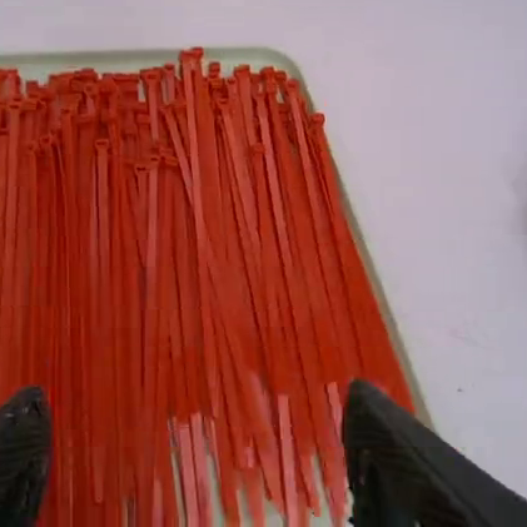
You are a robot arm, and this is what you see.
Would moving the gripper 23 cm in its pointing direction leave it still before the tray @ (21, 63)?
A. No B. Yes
B. Yes
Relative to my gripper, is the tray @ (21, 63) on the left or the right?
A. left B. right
A. left
